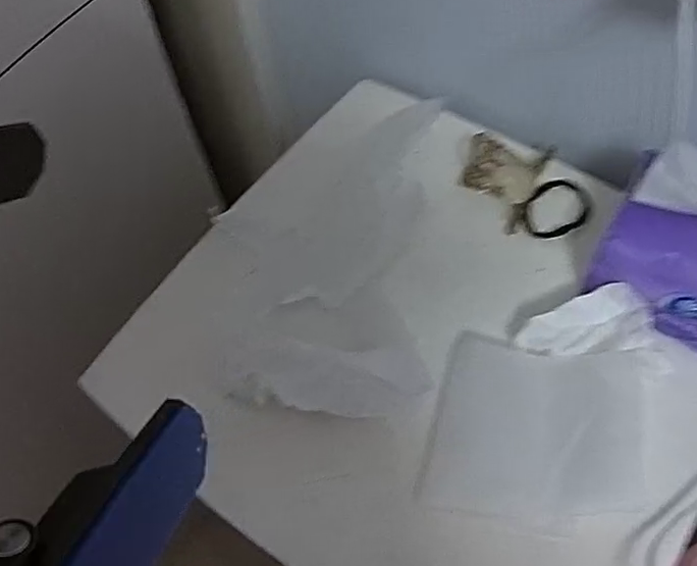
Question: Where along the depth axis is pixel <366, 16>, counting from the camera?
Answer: 478 millimetres

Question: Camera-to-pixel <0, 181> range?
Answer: 129 millimetres

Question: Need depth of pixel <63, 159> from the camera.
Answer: 487 millimetres

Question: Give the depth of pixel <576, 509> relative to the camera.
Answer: 328 millimetres

